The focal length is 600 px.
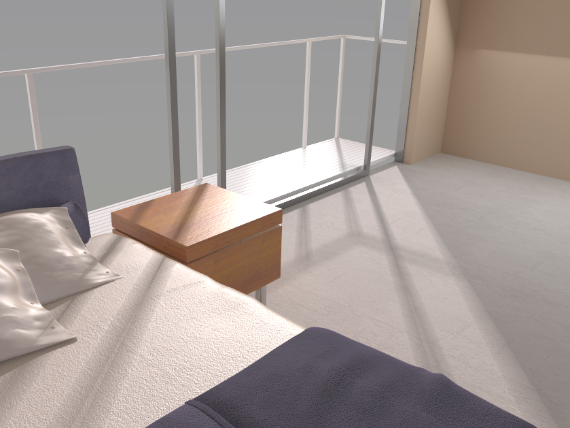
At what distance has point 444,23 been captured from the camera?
214 inches

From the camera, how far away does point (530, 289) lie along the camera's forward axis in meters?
3.50

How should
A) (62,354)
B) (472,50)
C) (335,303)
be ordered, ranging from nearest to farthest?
(62,354) < (335,303) < (472,50)

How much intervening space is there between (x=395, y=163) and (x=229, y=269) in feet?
10.7

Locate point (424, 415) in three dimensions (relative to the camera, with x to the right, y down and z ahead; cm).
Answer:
(36, 52, 157)

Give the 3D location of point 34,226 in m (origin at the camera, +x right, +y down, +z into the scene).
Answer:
(-0.94, 0.05, 2.22)

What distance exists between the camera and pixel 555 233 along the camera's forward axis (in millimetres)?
4266

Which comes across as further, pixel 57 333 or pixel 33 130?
pixel 33 130

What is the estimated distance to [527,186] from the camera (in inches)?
205

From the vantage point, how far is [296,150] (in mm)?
5722

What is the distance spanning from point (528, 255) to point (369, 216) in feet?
3.65

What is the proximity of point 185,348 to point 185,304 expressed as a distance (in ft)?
0.89

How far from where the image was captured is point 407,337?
9.82 ft

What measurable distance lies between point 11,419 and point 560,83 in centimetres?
503

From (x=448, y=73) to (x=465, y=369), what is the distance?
3680 mm

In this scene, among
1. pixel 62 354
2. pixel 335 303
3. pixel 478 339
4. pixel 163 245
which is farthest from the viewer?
pixel 335 303

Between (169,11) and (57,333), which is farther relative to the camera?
(169,11)

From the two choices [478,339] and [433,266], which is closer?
[478,339]

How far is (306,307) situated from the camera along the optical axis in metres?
3.22

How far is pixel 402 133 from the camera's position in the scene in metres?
5.64

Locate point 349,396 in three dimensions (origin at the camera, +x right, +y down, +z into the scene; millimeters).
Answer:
(175, 493, 1629)

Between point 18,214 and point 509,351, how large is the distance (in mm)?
2284

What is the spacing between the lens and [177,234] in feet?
8.77
